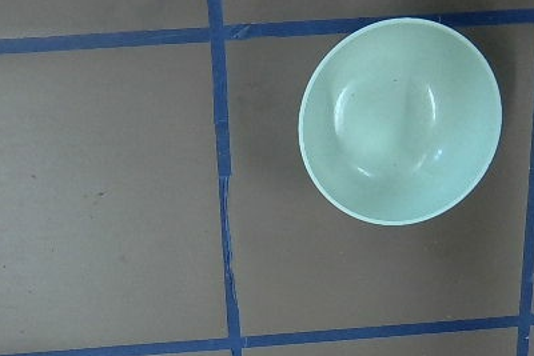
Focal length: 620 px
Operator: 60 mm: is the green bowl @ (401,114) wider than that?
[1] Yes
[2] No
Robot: [1] Yes
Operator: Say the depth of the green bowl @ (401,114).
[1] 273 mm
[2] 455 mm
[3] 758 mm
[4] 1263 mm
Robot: [2] 455 mm
